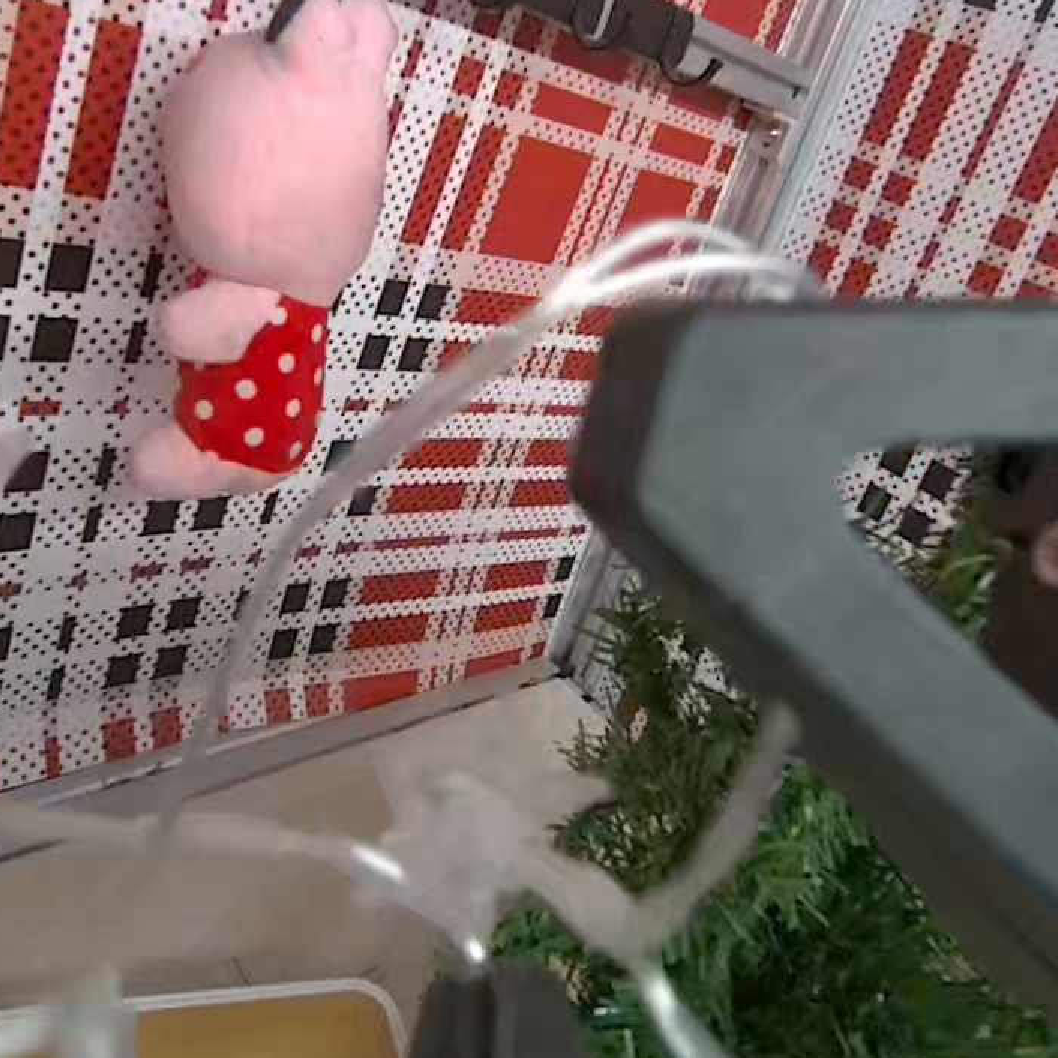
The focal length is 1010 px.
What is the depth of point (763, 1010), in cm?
34.4
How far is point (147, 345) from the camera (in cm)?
49.8
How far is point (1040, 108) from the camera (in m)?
0.629
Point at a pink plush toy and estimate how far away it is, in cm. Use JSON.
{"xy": [275, 122], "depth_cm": 37.0}
